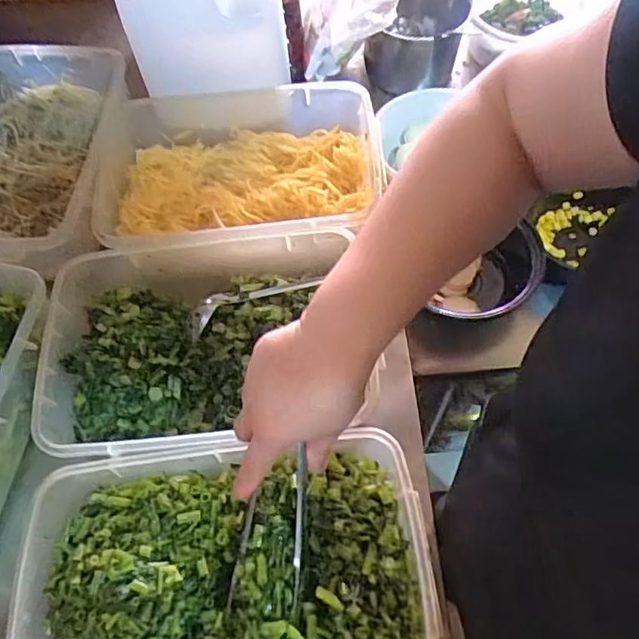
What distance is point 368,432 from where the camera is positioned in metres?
0.467

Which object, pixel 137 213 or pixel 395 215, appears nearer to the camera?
pixel 395 215

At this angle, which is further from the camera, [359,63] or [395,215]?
[359,63]

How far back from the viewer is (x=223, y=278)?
618 millimetres

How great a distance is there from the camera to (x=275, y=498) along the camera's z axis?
46.3 cm

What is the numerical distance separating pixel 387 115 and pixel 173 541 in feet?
1.869

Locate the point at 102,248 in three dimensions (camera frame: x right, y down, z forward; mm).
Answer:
(-224, -73, 587)

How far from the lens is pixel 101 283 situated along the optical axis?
60.4 cm

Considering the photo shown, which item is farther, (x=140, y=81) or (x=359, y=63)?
(x=359, y=63)

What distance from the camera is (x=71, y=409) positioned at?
1.788ft

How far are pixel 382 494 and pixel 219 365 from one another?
206mm

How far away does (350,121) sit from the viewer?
2.314ft

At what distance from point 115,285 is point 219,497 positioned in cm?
26.1

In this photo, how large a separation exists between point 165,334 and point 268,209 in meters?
0.189

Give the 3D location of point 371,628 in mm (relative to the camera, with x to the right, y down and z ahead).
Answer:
(39, 229, 422)

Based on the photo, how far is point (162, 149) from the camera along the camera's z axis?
715mm

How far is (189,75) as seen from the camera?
0.692 meters

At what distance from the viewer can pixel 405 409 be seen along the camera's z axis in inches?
22.40

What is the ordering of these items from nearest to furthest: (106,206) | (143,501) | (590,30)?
(590,30) → (143,501) → (106,206)

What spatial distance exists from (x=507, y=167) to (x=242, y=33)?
1.412 ft

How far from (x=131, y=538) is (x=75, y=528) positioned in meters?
0.056

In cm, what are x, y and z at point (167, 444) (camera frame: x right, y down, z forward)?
(-12.8, 10.5, 47.8)

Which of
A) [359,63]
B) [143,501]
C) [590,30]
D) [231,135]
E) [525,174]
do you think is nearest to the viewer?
[590,30]
